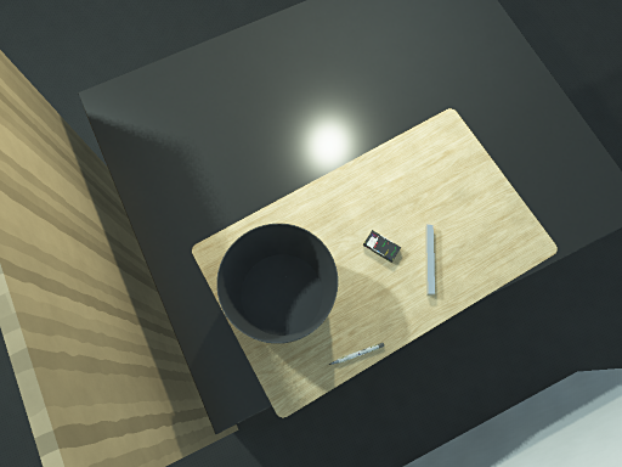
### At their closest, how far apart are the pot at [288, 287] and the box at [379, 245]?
0.100 m.

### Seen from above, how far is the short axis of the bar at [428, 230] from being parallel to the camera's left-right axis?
4°.

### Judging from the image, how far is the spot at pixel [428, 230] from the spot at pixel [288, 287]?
0.304 m.

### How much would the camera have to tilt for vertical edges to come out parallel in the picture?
73°.

